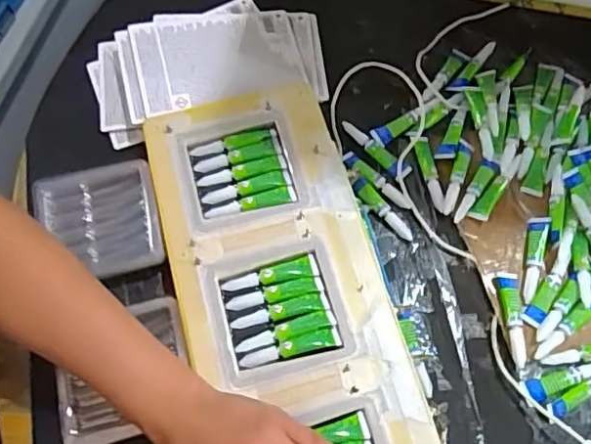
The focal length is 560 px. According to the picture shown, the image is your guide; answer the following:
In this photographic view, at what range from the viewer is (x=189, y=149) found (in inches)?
20.73

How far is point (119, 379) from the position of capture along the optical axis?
1.273ft

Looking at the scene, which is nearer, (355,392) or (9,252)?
(9,252)

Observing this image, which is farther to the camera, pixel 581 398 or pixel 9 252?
pixel 581 398

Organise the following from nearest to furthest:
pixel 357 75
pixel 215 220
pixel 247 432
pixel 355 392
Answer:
pixel 247 432
pixel 355 392
pixel 215 220
pixel 357 75

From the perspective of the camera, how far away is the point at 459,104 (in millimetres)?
569

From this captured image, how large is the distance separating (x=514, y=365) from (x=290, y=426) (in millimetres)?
209

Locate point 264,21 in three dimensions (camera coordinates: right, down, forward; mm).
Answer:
(-34, -218, 610)

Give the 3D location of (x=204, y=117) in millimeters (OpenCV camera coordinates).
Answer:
(-86, -99, 535)

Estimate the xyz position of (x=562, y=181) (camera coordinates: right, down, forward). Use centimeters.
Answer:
(24.9, -3.8, 52.0)

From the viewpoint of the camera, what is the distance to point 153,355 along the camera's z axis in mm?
398

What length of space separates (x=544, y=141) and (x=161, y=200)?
14.59 inches

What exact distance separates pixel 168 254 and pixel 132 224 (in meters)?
0.055

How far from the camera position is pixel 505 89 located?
0.578m

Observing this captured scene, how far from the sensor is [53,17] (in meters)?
1.066

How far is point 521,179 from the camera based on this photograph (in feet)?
1.764

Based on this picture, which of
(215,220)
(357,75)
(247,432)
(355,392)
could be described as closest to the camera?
(247,432)

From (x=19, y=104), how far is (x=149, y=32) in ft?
2.066

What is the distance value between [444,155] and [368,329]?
19.9 cm

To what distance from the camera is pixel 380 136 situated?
22.21 inches

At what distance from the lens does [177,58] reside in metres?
0.574

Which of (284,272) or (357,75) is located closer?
(284,272)

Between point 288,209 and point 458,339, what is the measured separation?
7.40 inches
